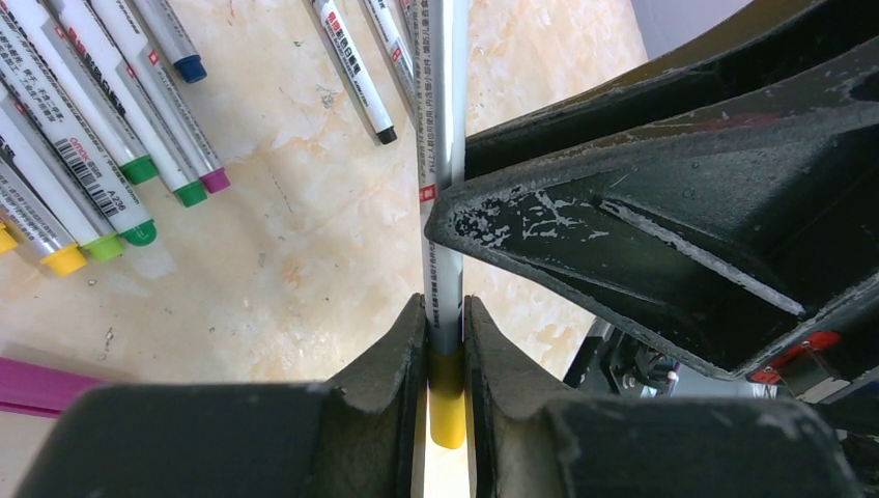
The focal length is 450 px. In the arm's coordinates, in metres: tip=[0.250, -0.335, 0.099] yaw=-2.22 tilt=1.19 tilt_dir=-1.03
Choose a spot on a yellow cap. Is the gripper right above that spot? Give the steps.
Yellow cap: at (444, 365)
Where the gripper would land: (446, 307)
Gap right in the picture ≈ -0.019 m
Gap up in the picture ≈ -0.016 m
Picture right, in the arm's axes = (cos(yaw), sin(yaw)) = (cos(-2.22), sin(-2.22)) = (-0.605, -0.797)
Picture up, in the arm's axes = (-sin(yaw), cos(yaw)) = (0.797, -0.605)
Move = gap right × picture right + gap up × picture up = -0.019 × (-0.605, -0.797) + (-0.016) × (0.797, -0.605) = (-0.001, 0.025) m
New position = tip + move = (0.250, -0.335) + (-0.001, 0.025) = (0.249, -0.310) m
Length of the move = √((-0.001)² + 0.025²) = 0.025 m
Lined up (within 0.02 m)? 0.025 ≥ 0.02, so no
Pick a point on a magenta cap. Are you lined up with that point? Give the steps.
Magenta cap: at (215, 181)
Where the gripper would land: (446, 307)
Gap right in the picture ≈ -0.055 m
Gap up in the picture ≈ 0.050 m
Picture right, in the arm's axes = (cos(yaw), sin(yaw)) = (cos(-2.22), sin(-2.22)) = (-0.605, -0.797)
Picture up, in the arm's axes = (-sin(yaw), cos(yaw)) = (0.797, -0.605)
Move = gap right × picture right + gap up × picture up = -0.055 × (-0.605, -0.797) + 0.050 × (0.797, -0.605) = (0.073, 0.014) m
New position = tip + move = (0.250, -0.335) + (0.073, 0.014) = (0.323, -0.321) m
Length of the move = √(0.073² + 0.014²) = 0.074 m
Lined up (within 0.02 m)? 0.074 ≥ 0.02, so no
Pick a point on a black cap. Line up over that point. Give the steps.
Black cap: at (386, 135)
Where the gripper would land: (446, 307)
Gap right in the picture ≈ 0.026 m (measured parallel to the ground, though from here the point appears left of the landing spot)
Gap up in the picture ≈ 0.094 m
Picture right, in the arm's axes = (cos(yaw), sin(yaw)) = (cos(-2.22), sin(-2.22)) = (-0.605, -0.797)
Picture up, in the arm's axes = (-sin(yaw), cos(yaw)) = (0.797, -0.605)
Move = gap right × picture right + gap up × picture up = 0.026 × (-0.605, -0.797) + 0.094 × (0.797, -0.605) = (0.059, -0.078) m
New position = tip + move = (0.250, -0.335) + (0.059, -0.078) = (0.309, -0.413) m
Length of the move = √(0.059² + (-0.078)²) = 0.098 m
Lined up before the move (within 0.02 m)? 0.098 ≥ 0.02, so no
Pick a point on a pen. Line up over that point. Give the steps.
Pen: at (349, 49)
Where the gripper would land: (446, 307)
Gap right in the picture ≈ -0.001 m
Gap up in the picture ≈ 0.130 m
Picture right, in the arm's axes = (cos(yaw), sin(yaw)) = (cos(-2.22), sin(-2.22)) = (-0.605, -0.797)
Picture up, in the arm's axes = (-sin(yaw), cos(yaw)) = (0.797, -0.605)
Move = gap right × picture right + gap up × picture up = -0.001 × (-0.605, -0.797) + 0.130 × (0.797, -0.605) = (0.104, -0.078) m
New position = tip + move = (0.250, -0.335) + (0.104, -0.078) = (0.354, -0.413) m
Length of the move = √(0.104² + (-0.078)²) = 0.130 m
Lined up before the move (within 0.02 m)? 0.130 ≥ 0.02, so no
